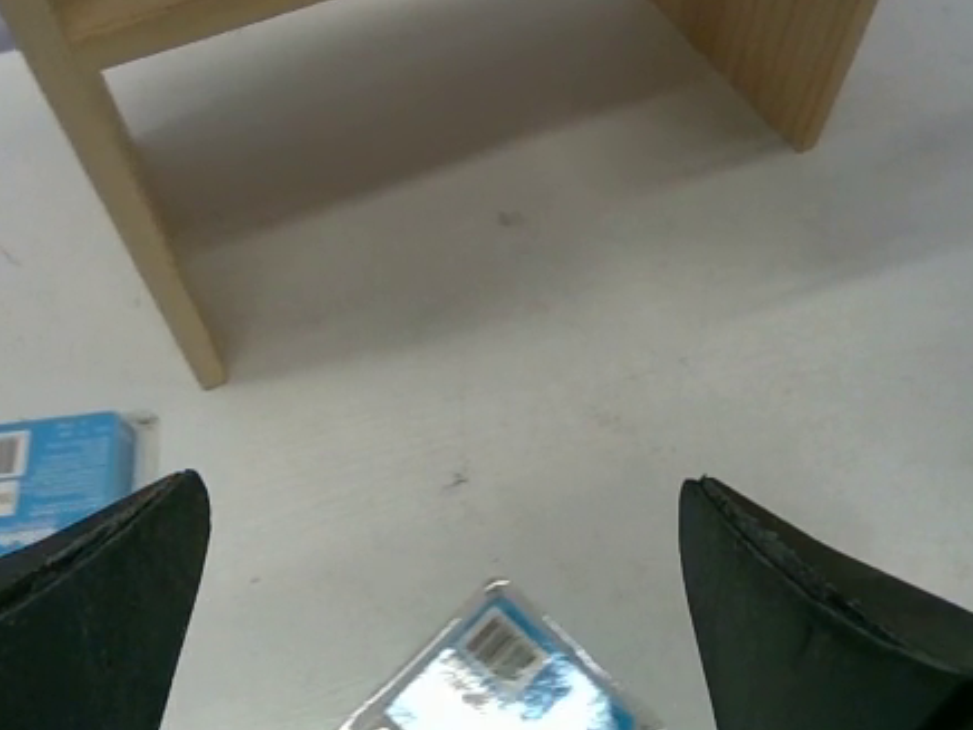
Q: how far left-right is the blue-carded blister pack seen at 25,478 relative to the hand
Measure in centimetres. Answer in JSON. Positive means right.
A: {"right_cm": -21.2}
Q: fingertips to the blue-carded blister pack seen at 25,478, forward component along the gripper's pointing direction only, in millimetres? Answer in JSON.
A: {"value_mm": 146}
